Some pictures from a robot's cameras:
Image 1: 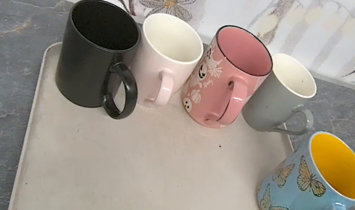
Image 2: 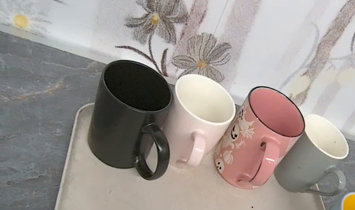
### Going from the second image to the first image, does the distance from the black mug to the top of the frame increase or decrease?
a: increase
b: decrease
b

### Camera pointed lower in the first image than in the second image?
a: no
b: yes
b

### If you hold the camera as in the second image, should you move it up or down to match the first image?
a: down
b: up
a

